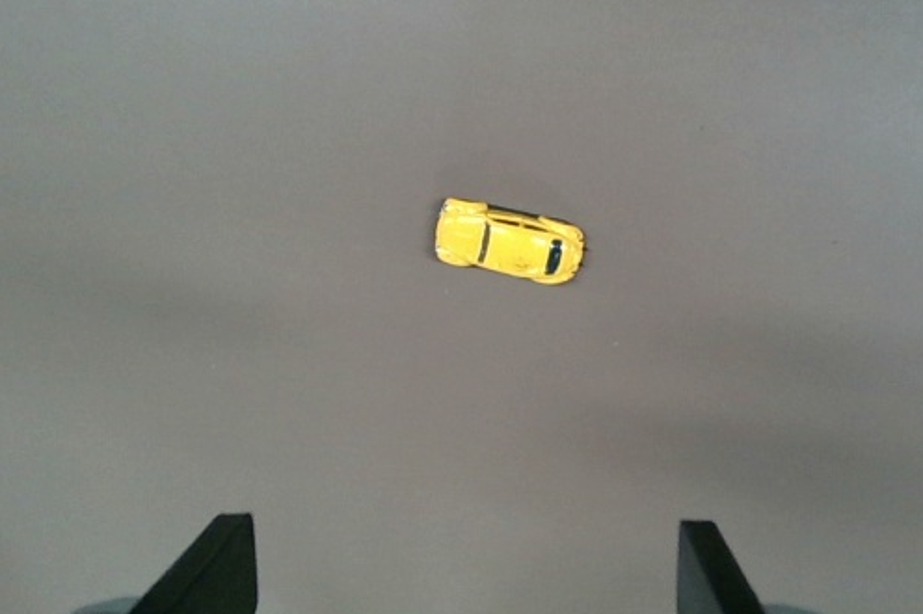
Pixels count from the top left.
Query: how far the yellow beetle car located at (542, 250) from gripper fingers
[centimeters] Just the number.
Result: 34.6
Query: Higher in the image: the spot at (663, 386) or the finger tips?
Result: the spot at (663, 386)
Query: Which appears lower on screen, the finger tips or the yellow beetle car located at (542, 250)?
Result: the finger tips
